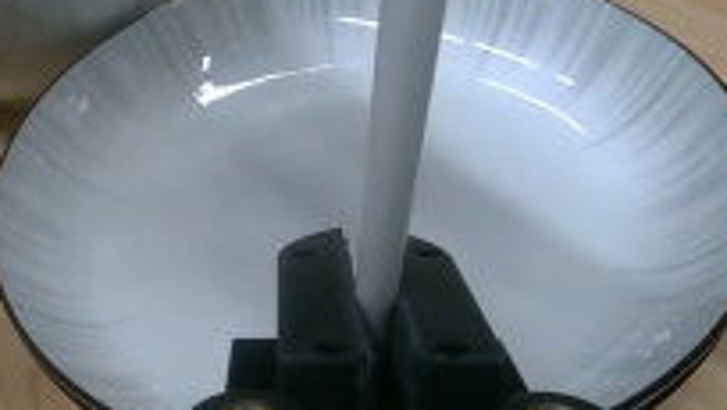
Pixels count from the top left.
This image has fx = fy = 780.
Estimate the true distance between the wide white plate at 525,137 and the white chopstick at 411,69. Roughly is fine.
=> 158 mm
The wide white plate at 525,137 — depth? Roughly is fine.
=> 228 mm
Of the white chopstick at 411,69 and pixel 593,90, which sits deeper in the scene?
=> pixel 593,90
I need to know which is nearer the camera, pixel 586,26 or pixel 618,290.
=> pixel 618,290
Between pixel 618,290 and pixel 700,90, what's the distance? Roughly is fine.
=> 56 mm
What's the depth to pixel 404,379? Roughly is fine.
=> 82 mm
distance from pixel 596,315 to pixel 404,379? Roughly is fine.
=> 108 mm
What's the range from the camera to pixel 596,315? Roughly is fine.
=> 179 mm
